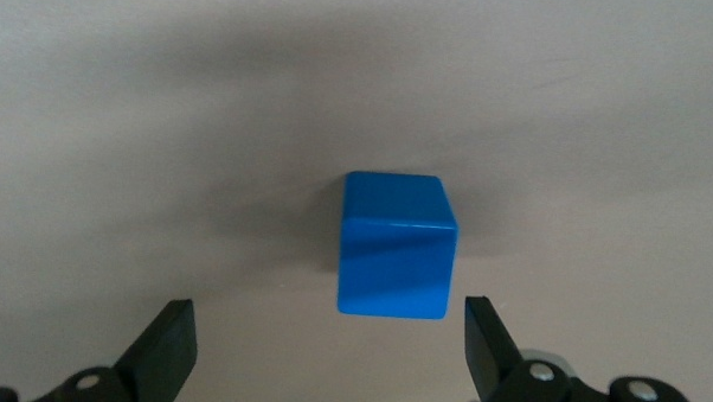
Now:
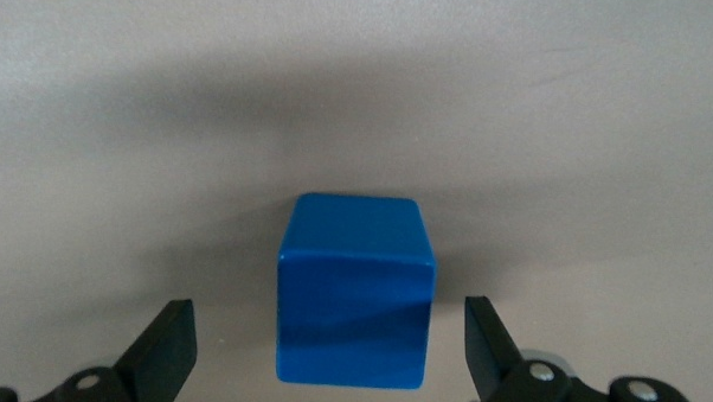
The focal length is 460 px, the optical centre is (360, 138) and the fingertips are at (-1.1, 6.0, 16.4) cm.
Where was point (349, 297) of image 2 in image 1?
[393, 252]
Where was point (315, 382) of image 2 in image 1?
[366, 312]
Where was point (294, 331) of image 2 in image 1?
[351, 276]
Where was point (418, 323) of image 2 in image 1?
[444, 273]
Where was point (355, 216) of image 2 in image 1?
[393, 190]
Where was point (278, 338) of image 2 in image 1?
[339, 281]
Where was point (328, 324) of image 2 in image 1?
[377, 271]
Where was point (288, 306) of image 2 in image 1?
[347, 258]
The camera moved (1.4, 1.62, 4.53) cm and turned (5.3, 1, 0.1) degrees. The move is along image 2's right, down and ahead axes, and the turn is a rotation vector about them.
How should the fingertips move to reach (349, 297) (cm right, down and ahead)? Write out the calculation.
Same point in image 1: (393, 252)
Lens distortion: small
Without the rotation = (393, 252) rotated by (-5.3, -1, -0.1) degrees = (386, 298)
Shift in x = 386 − 349 = 37 px
Pixels from centre = 386 − 360 = 26 px
Depth = (focal length × move right − pixels from centre × move ahead) ÷ shift = (460 × 1.4 − 26 × 4.53) ÷ 37 = (644 − 117.78) ÷ 37 = 526.22 ÷ 37 = 14.2 cm
Right of the camera = (x − centre x) × depth ÷ focal length = (349 − 360) × 14.2 ÷ 460 = -0.3 cm
Down from the camera = (y − centre y) × depth ÷ focal length = (297 − 138) × 14.2 ÷ 460 = 4.9 cm
From the fingertips = (right, down, depth) − fingertips = (-0.3, 4.9, 14.2) − (-1.1, 6.0, 16.4) = (0.8, -1.1, -2.2) cm
Between the fingers? maybe
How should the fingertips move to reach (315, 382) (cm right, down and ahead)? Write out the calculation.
Same point in image 1: (366, 312)
Lens distortion: small
Without the rotation = (366, 312) rotated by (-5.3, -1, -0.1) degrees = (358, 363)
Shift in x = 358 − 315 = 43 px
Pixels from centre = 358 − 360 = -2 px
Depth = (focal length × move right − pixels from centre × move ahead) ÷ shift = (460 × 1.4 − (-2) × 4.53) ÷ 43 = (644 − (-9.06)) ÷ 43 = 653.06 ÷ 43 = 15.2 cm
Right of the camera = (x − centre x) × depth ÷ focal length = (315 − 360) × 15.2 ÷ 460 = -1.5 cm
Down from the camera = (y − centre y) × depth ÷ focal length = (382 − 138) × 15.2 ÷ 460 = 8.1 cm
From the fingertips = (right, down, depth) − fingertips = (-1.5, 8.1, 15.2) − (-1.1, 6.0, 16.4) = (-0.4, 2.1, -1.2) cm
Between the fingers? no
